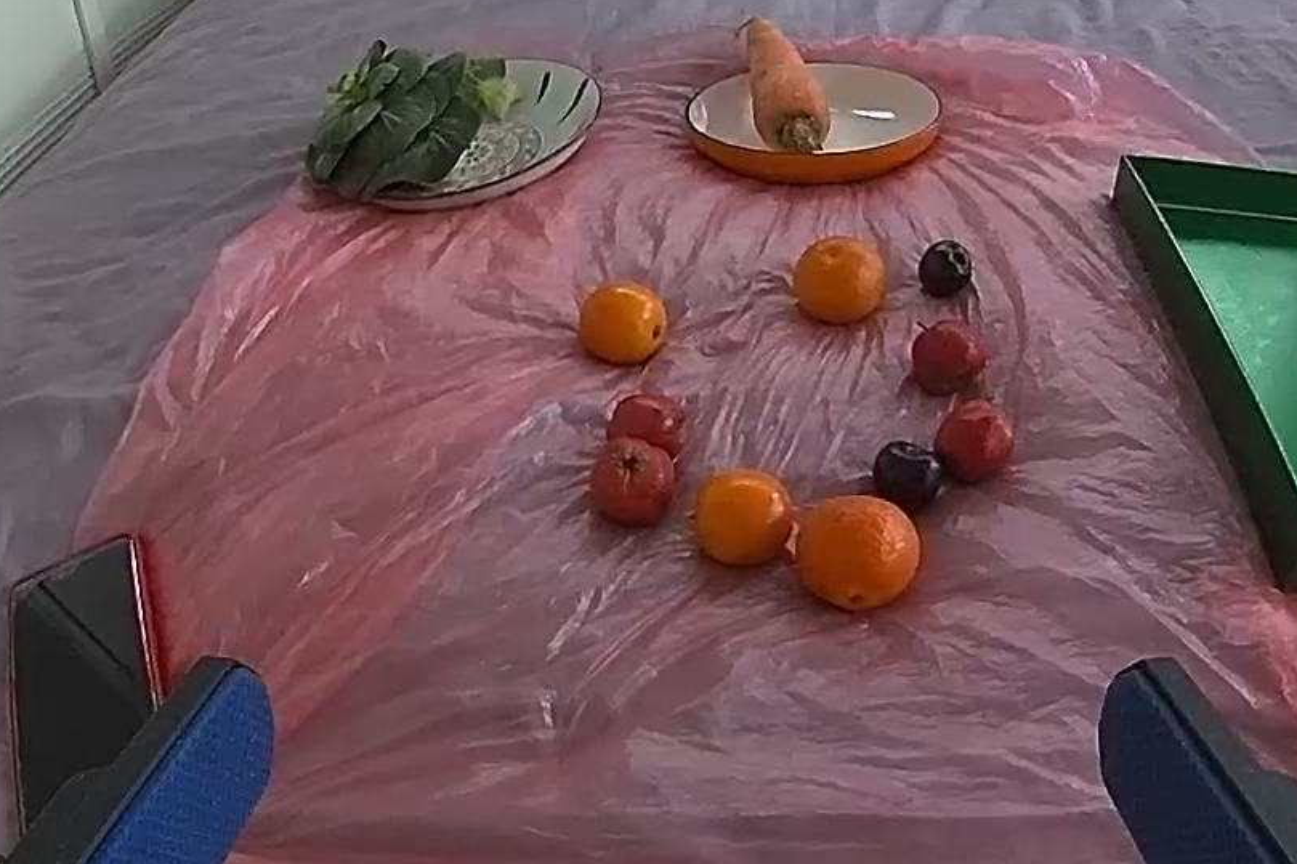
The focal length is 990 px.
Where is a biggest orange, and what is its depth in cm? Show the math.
Pixel: (858, 552)
Edges: (791, 553), (922, 553)
Size in the image = 922 - 791 = 131 px
Actual size ≈ 4.8 cm
Distance = focal length · actual size / size in the image = 990 · 4.8 / 131 = 36.3 cm
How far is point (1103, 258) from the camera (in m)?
0.48
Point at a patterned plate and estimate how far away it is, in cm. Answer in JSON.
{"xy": [553, 100], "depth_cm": 70.4}
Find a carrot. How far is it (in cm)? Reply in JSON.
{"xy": [778, 79], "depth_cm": 61.0}
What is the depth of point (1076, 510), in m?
0.36
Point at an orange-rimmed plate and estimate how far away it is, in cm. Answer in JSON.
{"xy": [890, 140], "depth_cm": 62.3}
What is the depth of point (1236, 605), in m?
0.32
